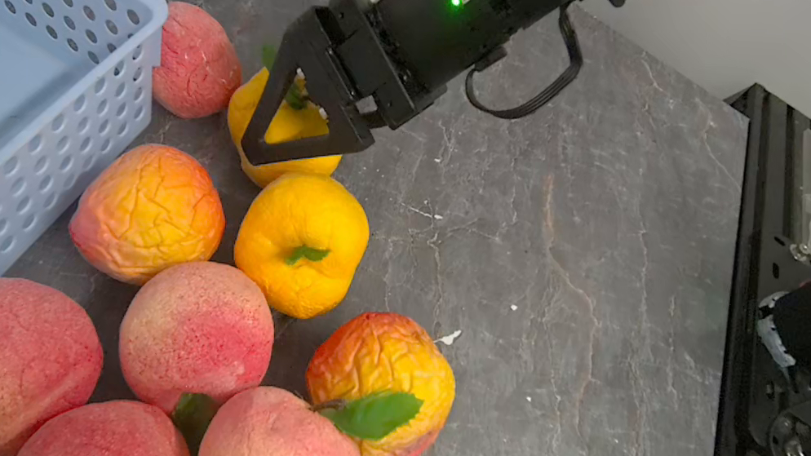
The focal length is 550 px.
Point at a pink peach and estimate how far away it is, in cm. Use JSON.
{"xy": [199, 317], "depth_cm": 23.3}
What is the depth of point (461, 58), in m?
0.275
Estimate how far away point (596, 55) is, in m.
0.545
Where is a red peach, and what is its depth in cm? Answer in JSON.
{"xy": [3, 354], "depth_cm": 21.0}
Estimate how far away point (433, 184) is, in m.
0.402
